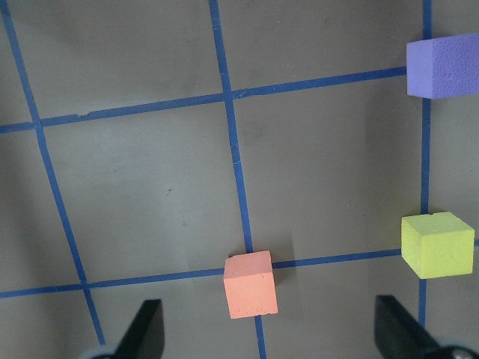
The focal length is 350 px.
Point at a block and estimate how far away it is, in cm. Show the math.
Position in the image: (436, 241)
Edges: (434, 214), (442, 276)
Span in pixels = √((442 - 434)² + (276 - 214)²) = 63 px
Real span ≈ 7.9 cm
Distance from the camera = focal length · real span / span in pixels = 350 · 7.9 / 63 = 43.9 cm
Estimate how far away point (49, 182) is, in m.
0.463
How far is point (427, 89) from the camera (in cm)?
36.6
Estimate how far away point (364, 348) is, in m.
0.529
